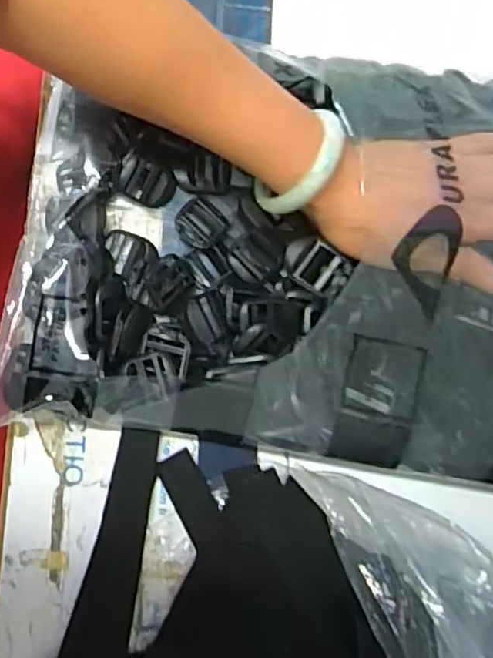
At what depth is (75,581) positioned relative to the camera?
0.365 meters

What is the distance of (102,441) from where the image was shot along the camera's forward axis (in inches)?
14.51

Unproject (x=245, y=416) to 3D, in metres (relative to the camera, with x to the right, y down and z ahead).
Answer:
(-0.007, 0.045, 0.367)

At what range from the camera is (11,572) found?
0.354 meters

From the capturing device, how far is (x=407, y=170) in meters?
0.351

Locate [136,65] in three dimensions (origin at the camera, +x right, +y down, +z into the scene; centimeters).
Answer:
(-5.5, -13.4, 25.7)

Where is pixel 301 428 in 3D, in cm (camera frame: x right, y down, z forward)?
(2.5, 5.0, 36.8)

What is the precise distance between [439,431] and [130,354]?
7.41 inches

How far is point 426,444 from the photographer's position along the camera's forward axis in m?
0.391

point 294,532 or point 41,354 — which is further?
point 294,532

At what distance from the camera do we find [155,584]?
381 millimetres

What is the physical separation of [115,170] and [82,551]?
0.777 ft

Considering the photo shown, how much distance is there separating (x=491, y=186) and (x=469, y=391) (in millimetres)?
123

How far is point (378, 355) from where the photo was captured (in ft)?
1.237

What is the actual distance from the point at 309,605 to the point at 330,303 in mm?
166

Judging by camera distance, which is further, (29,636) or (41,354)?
(29,636)

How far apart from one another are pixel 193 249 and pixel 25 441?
0.165 metres

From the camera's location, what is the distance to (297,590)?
0.370 meters

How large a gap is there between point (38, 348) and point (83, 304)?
4.0cm

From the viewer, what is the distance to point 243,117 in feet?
0.976
